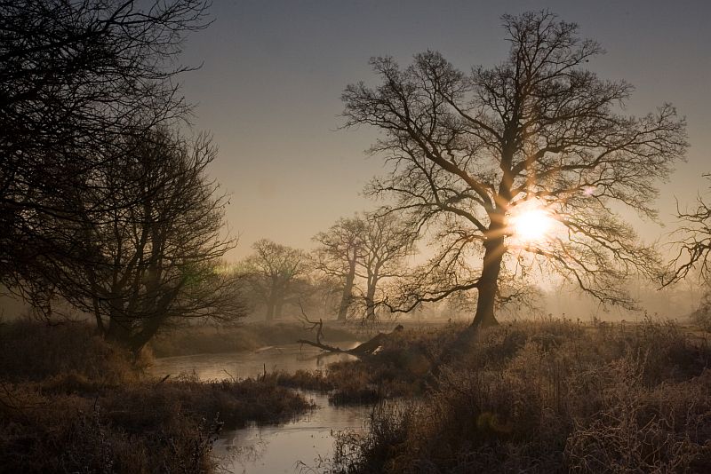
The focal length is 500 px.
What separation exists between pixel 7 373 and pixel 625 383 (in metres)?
14.3

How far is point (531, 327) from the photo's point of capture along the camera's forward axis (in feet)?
53.5

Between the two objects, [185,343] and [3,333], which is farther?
[185,343]

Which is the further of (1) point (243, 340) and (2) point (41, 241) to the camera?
(1) point (243, 340)

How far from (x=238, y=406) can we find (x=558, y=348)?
319 inches

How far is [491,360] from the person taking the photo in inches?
562

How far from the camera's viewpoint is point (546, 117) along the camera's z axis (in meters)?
18.1

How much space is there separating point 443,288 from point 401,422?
37.8 feet

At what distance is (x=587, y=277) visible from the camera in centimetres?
1814

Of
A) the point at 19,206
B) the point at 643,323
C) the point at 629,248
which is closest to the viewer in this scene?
the point at 19,206

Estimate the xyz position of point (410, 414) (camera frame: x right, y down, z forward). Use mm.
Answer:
(887, 2891, 8055)

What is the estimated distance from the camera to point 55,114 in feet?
15.8

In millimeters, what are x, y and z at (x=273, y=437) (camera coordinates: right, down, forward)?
(-1688, 4116, 10195)

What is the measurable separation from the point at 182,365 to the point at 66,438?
48.0ft

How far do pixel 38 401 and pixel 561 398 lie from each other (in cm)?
853

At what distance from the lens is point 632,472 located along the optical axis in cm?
508

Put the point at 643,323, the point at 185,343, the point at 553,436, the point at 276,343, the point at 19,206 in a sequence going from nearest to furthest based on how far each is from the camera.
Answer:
the point at 19,206 → the point at 553,436 → the point at 643,323 → the point at 185,343 → the point at 276,343

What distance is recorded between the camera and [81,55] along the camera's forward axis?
190 inches

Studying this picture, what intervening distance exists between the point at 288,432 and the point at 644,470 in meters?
7.18

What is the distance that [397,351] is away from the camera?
1922 cm

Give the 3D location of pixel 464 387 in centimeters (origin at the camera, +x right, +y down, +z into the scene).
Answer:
(168, 233, 768)

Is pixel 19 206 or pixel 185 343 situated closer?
pixel 19 206

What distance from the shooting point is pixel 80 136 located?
4891 mm
